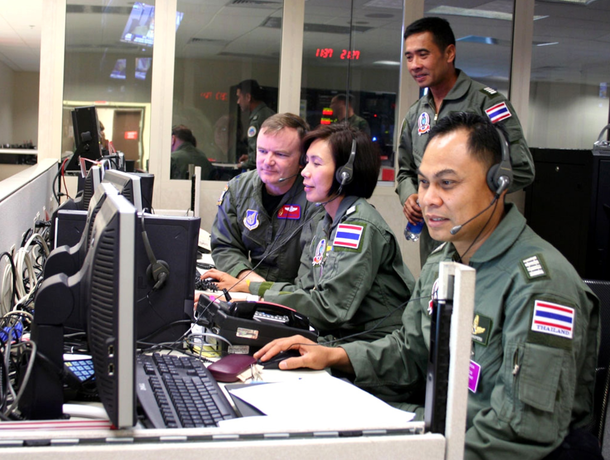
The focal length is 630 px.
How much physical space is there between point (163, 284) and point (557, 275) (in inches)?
34.0

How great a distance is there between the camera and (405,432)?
2.67 feet

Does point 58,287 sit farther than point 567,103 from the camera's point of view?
No

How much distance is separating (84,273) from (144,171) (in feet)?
13.2

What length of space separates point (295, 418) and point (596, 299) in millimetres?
593

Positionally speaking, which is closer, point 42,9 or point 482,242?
point 482,242

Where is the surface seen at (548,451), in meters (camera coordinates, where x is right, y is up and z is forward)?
(0.40, -0.37, 1.05)

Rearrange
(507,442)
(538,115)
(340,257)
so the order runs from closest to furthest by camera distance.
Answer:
(507,442) → (340,257) → (538,115)

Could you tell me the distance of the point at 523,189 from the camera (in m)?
5.19

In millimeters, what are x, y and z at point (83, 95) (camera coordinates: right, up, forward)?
(-1609, 982, 4595)

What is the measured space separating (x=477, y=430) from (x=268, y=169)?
1643 millimetres

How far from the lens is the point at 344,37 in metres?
5.09

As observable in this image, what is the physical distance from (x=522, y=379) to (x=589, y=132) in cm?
528

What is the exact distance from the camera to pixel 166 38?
4.65 metres

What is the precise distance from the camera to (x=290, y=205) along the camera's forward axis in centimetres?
259

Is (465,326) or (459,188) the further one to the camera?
(459,188)

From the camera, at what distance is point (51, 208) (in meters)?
3.33

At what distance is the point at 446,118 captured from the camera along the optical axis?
1.35 meters

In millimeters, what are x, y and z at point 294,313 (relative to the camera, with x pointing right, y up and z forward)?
(-26, -199, 1498)

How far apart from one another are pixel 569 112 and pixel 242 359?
5218mm

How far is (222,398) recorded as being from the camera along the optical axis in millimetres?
1087

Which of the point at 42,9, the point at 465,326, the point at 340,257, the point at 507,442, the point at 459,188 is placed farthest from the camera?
the point at 42,9

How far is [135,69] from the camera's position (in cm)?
475
